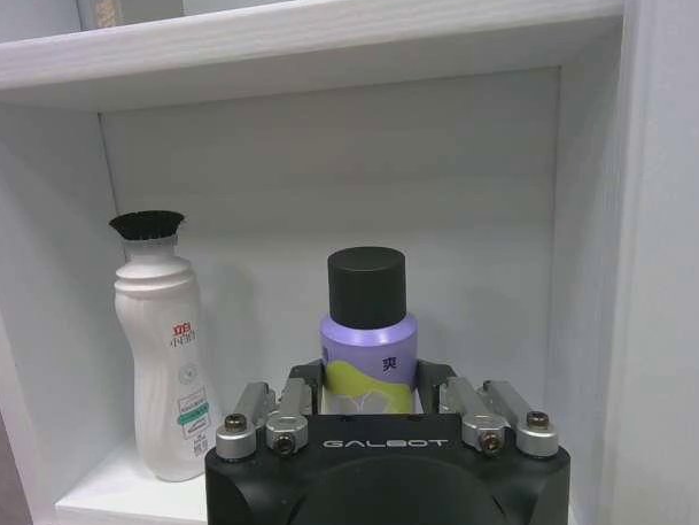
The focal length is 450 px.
> Guess how far the purple bottle at pixel (369, 334) is from the lens.
A: 2 inches
B: 7 inches
C: 3 inches
D: 1 inch
B
> How far back from the lens is the white bottle at pixel (162, 375)?
A: 9 inches
B: 5 inches
A
> Of pixel (646, 213) and pixel (396, 136), which is a longer way from the camera?
A: pixel (646, 213)
B: pixel (396, 136)
B
